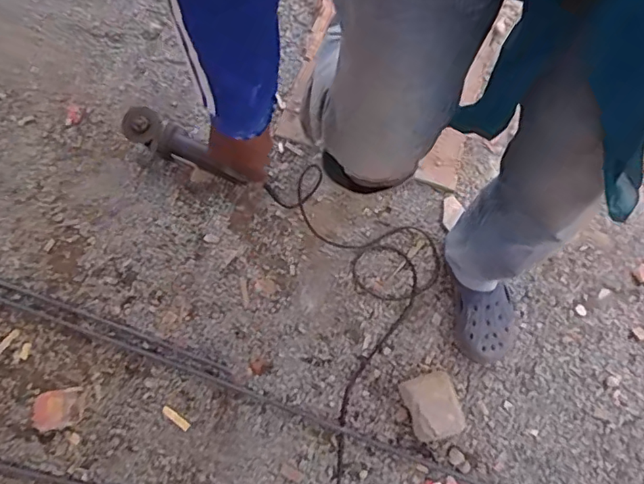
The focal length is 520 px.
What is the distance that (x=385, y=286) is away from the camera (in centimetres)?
104.3

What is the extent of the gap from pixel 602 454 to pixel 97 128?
1198 millimetres

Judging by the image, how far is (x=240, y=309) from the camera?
1.020 m

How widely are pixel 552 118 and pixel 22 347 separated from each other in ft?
3.201

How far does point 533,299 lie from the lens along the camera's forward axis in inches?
41.03

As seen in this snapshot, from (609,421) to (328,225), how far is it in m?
0.648

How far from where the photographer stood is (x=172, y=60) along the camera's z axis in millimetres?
1180

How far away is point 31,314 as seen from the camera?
100.3 centimetres

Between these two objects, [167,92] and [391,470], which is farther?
[167,92]

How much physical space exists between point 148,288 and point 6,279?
0.899 feet

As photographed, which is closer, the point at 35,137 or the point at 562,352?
the point at 562,352

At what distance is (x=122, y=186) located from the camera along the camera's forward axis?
1.094 metres

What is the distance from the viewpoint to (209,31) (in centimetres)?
40.2

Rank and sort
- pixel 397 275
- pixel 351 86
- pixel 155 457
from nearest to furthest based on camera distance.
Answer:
pixel 351 86 → pixel 155 457 → pixel 397 275

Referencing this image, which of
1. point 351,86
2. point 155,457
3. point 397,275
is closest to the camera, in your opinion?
point 351,86

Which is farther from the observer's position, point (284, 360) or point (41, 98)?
point (41, 98)

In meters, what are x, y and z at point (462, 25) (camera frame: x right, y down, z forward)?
(0.138, -0.212, 0.510)

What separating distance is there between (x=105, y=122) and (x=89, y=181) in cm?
13.8

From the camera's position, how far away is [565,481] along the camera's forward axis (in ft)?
3.090

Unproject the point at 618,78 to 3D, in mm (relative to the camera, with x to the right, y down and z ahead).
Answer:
(258, -142, 454)

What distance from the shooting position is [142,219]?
1.072 meters

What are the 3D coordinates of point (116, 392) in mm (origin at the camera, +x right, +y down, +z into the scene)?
(-381, 280, 968)

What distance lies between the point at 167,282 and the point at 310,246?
0.962 feet
